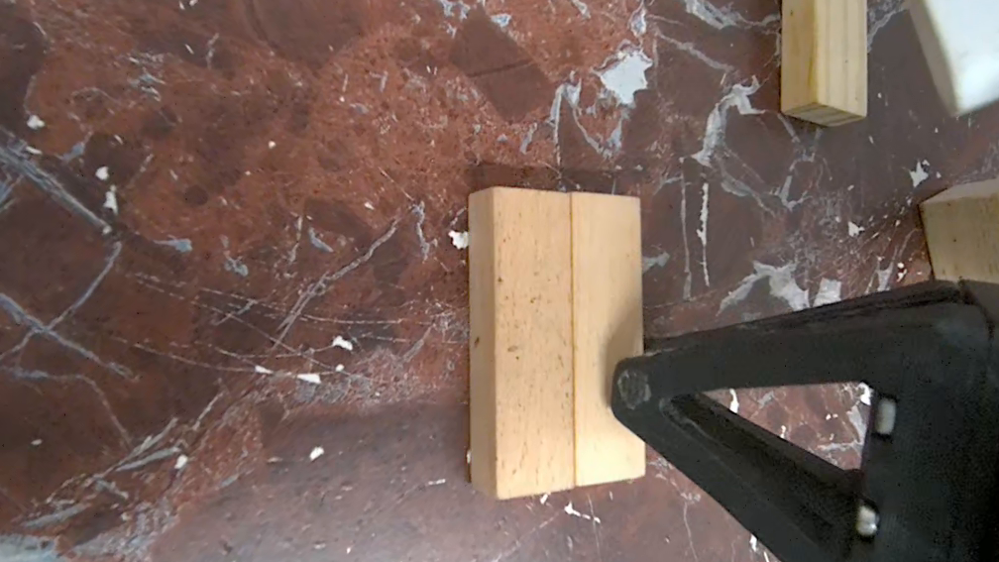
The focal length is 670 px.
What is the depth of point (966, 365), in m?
0.124
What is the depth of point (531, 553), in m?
0.191
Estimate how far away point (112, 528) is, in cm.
14.5
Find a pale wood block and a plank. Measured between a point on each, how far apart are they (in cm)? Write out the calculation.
Pale wood block: at (987, 244), depth ≈ 26.3 cm
Plank: at (518, 240), depth ≈ 17.6 cm
Offset in the image plane ≈ 19.4 cm
Depth offset = 26.3 - 17.6 = 8.7 cm
Straight-line distance = √(offset in the image plane² + depth offset²) = √(19.4² + 8.7²) = 21.3 cm
